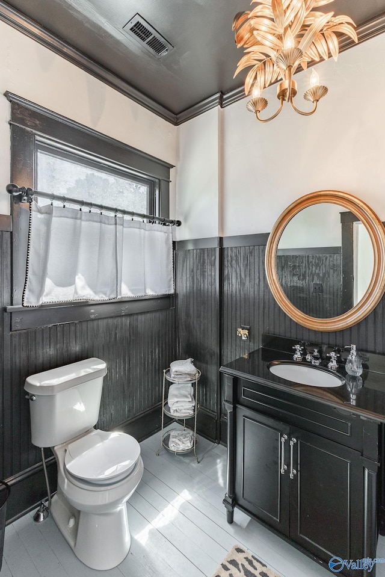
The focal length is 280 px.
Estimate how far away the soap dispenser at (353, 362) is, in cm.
148.9
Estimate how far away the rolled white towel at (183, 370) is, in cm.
225.2
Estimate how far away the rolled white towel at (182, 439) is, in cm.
224.2
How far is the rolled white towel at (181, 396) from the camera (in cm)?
226.8
